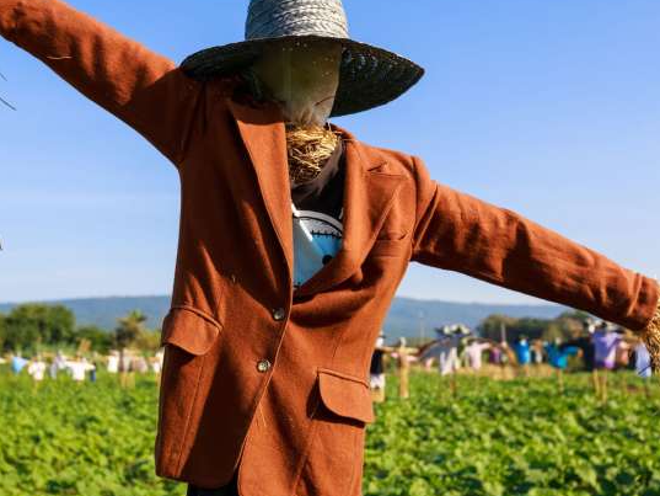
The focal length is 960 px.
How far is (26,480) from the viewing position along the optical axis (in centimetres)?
678

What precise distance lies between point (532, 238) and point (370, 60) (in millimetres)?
589

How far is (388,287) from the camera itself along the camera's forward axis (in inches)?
87.9

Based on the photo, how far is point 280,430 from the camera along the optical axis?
80.2 inches

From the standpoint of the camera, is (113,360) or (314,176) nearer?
(314,176)

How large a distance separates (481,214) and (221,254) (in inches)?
27.1

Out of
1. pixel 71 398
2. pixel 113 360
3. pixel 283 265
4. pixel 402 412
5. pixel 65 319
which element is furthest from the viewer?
pixel 65 319

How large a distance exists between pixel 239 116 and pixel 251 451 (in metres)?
0.71

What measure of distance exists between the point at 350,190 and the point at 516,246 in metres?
0.49

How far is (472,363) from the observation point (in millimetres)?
21135

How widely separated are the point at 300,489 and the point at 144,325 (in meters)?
41.6

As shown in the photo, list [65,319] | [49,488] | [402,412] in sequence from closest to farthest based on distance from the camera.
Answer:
[49,488] < [402,412] < [65,319]

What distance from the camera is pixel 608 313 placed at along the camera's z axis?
2.45m

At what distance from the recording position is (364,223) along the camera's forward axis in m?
2.15

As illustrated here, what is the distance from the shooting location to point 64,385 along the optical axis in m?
21.4

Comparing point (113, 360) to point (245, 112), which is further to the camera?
point (113, 360)

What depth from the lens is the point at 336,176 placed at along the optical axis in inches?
87.9

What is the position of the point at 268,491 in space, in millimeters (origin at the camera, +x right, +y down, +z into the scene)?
(-127, 501, 1990)

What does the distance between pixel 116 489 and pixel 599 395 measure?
31.8 feet

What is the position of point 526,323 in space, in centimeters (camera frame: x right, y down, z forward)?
(1550, 591, 7712)

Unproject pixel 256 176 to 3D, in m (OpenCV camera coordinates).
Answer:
(-0.16, -0.15, 2.03)

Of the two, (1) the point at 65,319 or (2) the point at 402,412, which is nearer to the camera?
(2) the point at 402,412

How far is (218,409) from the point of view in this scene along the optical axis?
2.00 metres
